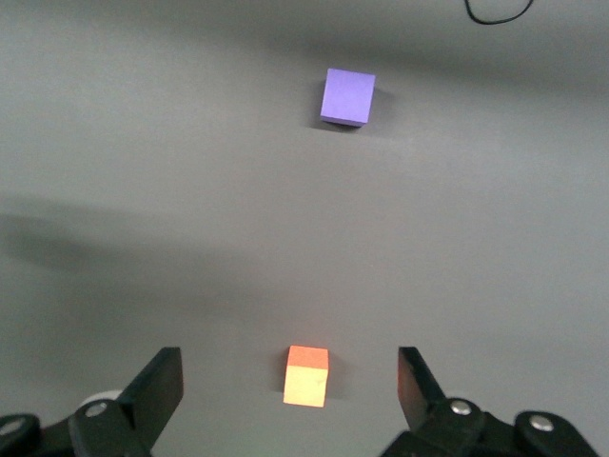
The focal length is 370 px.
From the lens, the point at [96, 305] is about 60 centimetres away.
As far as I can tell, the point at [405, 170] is 54 centimetres from the camera.
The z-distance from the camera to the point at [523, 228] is 55 centimetres.
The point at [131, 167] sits 56 centimetres from the camera.
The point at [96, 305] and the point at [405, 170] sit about 53 centimetres from each other.
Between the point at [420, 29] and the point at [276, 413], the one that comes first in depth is the point at [420, 29].
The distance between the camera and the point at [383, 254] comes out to 56 centimetres.
